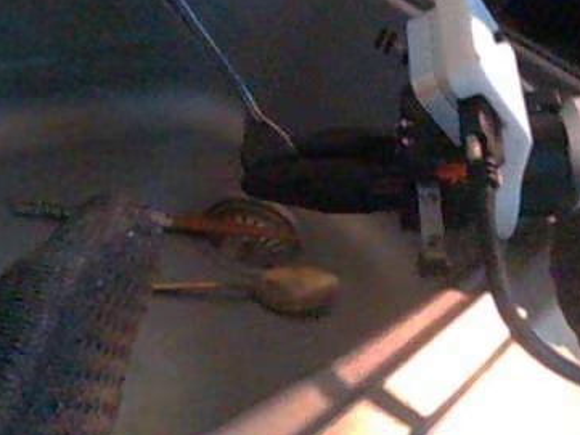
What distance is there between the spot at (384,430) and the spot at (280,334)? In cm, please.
About 25.8 cm, straight-line.
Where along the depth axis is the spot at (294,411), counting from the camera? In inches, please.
I'd say 7.4 in.
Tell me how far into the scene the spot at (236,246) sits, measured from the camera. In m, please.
0.495 m, roughly.
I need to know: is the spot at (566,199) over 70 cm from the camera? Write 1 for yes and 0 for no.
0
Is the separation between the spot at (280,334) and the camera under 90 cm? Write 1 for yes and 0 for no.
1
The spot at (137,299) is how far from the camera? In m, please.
Looks like 0.094 m.
